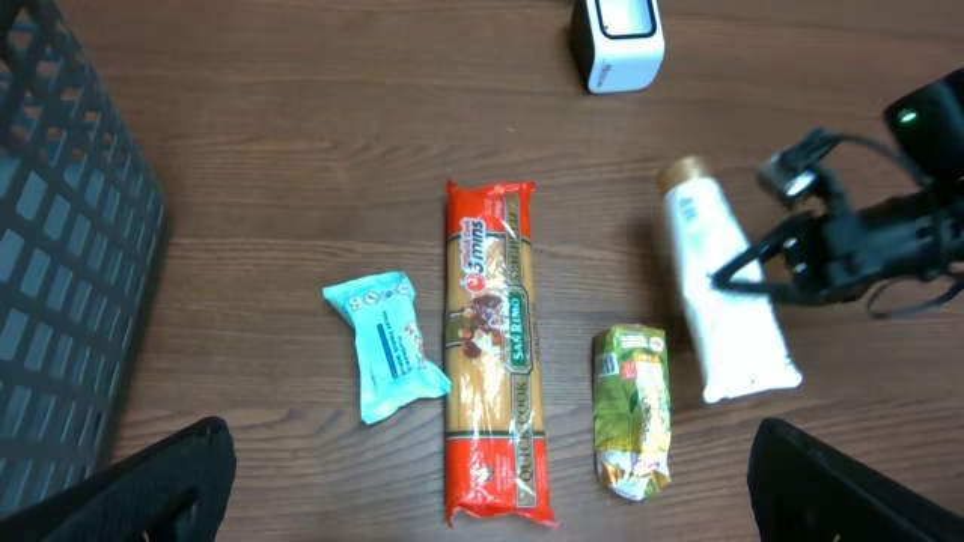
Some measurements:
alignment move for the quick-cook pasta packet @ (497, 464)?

right 0 inches, then down 9 inches

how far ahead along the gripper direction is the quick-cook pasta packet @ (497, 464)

8 inches

